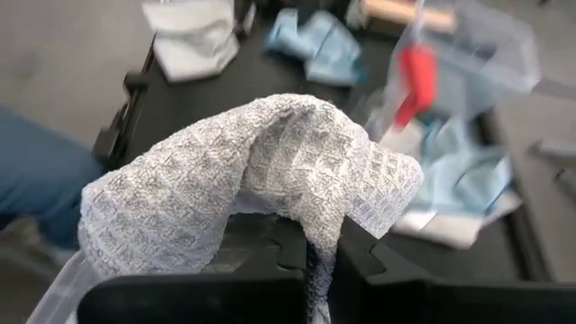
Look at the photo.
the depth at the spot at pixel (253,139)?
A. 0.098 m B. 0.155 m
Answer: A
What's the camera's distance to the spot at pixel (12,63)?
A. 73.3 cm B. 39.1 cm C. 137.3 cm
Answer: C
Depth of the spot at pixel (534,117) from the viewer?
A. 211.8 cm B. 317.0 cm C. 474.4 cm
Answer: A
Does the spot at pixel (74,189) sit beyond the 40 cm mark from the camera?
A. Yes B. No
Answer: A
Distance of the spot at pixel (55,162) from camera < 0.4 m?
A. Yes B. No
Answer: B
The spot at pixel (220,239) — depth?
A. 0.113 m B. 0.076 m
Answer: A
